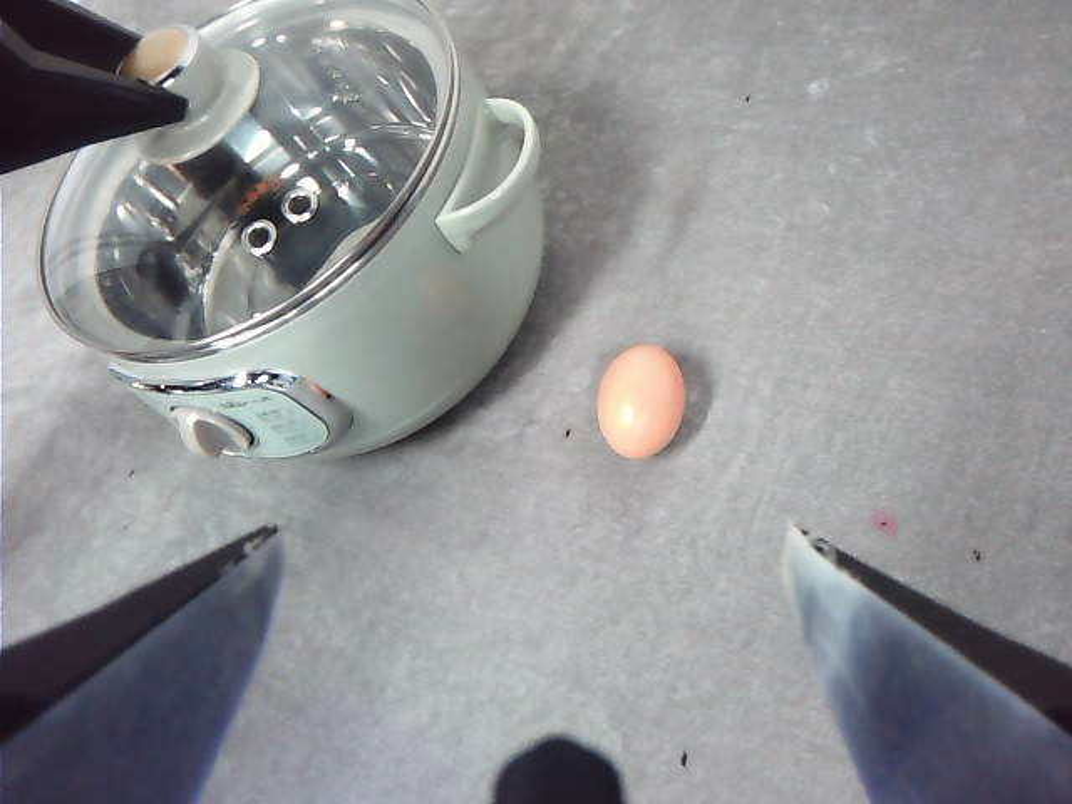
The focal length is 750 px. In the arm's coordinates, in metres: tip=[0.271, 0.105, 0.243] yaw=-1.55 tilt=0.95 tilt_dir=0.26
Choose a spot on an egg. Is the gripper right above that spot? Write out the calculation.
Egg: at (642, 399)
Spot straight below the gripper: (709, 728)
Gap right in the picture ≈ -0.012 m
Gap up in the picture ≈ 0.136 m
Picture right, in the arm's axes = (cos(yaw), sin(yaw)) = (cos(-1.55), sin(-1.55)) = (0.021, -1.000)
Picture up, in the arm's axes = (-sin(yaw), cos(yaw)) = (1.000, 0.021)
Move = gap right × picture right + gap up × picture up = -0.012 × (0.021, -1.000) + 0.136 × (1.000, 0.021) = (0.136, 0.015) m
Target = tip + move = (0.271, 0.105) + (0.136, 0.015) = (0.407, 0.120) m
Length of the move = √(0.136² + 0.015²) = 0.137 m
Lined up (within 0.02 m)? 0.137 ≥ 0.02, so no
